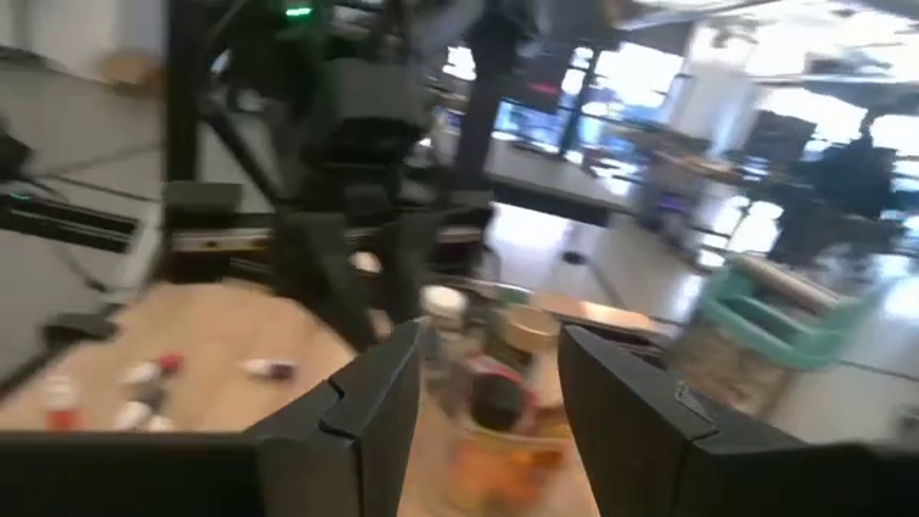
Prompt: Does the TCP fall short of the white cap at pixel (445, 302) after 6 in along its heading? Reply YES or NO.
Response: YES

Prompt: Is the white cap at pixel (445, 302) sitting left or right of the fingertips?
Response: The white cap at pixel (445, 302)? left.

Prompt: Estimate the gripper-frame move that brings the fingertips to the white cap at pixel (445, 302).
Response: The gripper should go 0.9 in left, 6.3 in down and 14.0 in forward.

